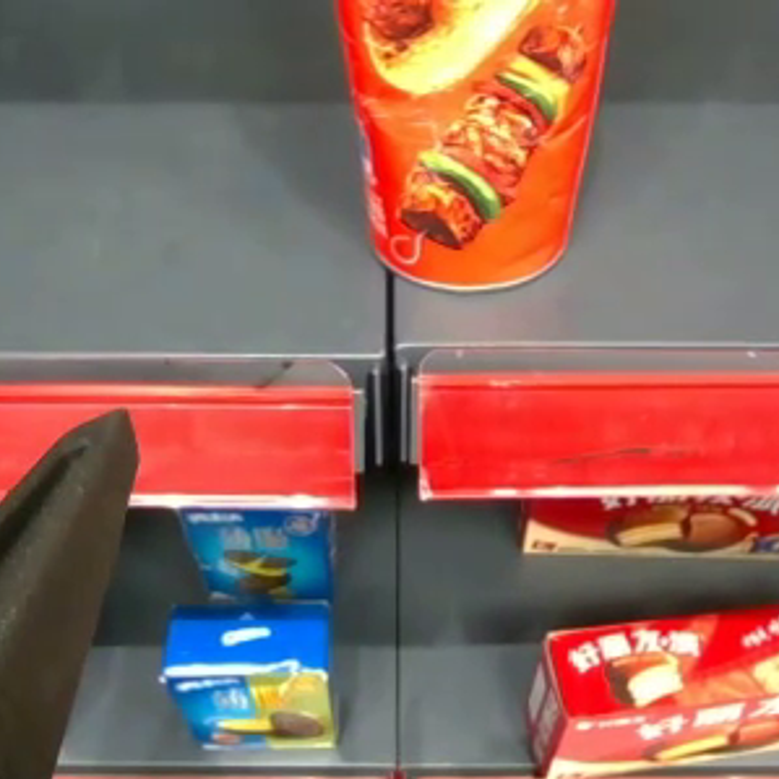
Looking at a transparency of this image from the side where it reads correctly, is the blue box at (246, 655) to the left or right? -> Left
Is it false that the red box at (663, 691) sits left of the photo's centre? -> Yes
